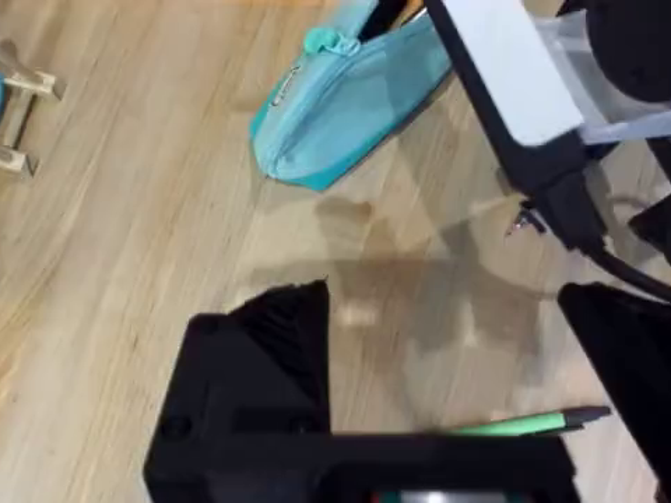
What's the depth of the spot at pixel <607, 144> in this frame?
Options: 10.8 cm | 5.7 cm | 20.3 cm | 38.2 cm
38.2 cm
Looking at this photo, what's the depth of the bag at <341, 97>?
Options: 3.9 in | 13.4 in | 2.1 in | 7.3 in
13.4 in
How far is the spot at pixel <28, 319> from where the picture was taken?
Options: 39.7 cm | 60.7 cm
39.7 cm
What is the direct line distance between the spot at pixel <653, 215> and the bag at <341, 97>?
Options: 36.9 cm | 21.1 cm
21.1 cm
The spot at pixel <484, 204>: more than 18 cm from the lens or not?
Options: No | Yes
Yes
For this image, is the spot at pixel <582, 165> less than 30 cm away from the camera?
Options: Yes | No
Yes
